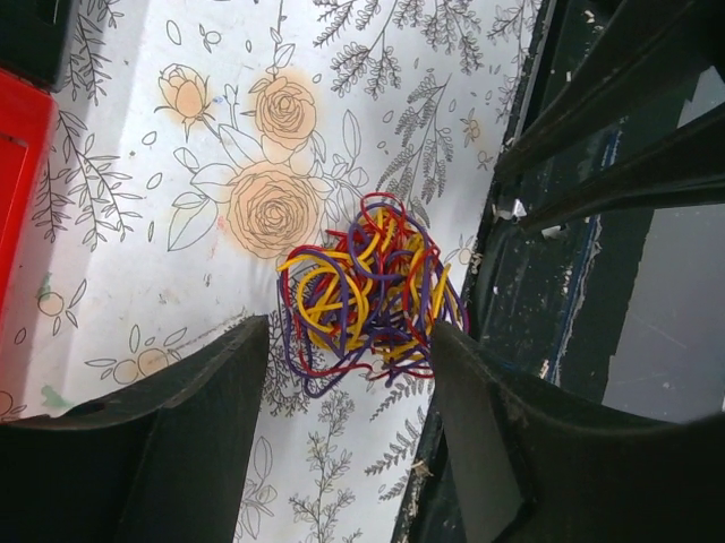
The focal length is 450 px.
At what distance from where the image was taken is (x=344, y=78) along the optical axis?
0.192 m

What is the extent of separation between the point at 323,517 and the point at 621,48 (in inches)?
8.91

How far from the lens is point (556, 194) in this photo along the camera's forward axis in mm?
261

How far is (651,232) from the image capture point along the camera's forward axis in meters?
0.299

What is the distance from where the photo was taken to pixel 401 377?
8.93 inches

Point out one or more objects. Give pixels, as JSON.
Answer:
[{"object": "cables", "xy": [368, 289]}]

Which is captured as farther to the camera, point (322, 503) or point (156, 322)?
point (322, 503)

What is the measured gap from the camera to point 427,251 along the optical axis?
0.597ft

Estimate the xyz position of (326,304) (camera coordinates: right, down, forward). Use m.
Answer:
(-0.011, 0.012, 0.185)

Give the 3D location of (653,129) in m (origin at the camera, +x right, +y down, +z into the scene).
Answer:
(0.193, -0.094, 0.283)

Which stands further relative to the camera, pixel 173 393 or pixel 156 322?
pixel 156 322

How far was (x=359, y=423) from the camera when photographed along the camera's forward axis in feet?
0.723

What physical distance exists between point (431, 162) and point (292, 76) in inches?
3.00

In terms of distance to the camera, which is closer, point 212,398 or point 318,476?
point 212,398

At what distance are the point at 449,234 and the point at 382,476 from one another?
13.0cm

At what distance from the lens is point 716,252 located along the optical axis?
1.109ft

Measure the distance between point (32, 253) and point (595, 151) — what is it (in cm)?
29.1

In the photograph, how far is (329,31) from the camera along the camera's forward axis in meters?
0.186
